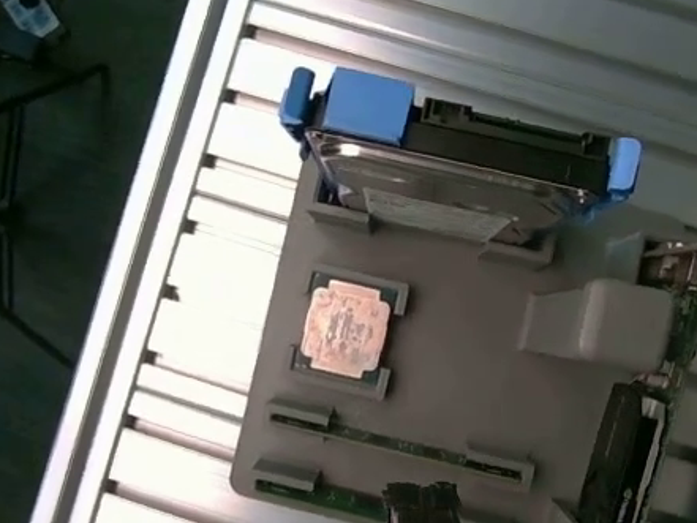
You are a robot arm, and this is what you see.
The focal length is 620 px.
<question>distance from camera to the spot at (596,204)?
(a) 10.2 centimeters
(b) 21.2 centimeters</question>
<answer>b</answer>
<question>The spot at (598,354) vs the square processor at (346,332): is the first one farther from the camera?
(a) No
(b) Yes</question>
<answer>a</answer>
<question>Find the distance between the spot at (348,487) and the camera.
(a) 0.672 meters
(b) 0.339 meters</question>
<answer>b</answer>
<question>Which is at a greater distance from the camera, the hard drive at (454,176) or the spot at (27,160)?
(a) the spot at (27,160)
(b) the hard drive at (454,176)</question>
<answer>a</answer>
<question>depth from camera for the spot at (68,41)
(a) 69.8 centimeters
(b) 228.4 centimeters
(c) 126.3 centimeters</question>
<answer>c</answer>
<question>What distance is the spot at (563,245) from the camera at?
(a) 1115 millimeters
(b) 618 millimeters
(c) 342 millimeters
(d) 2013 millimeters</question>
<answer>c</answer>
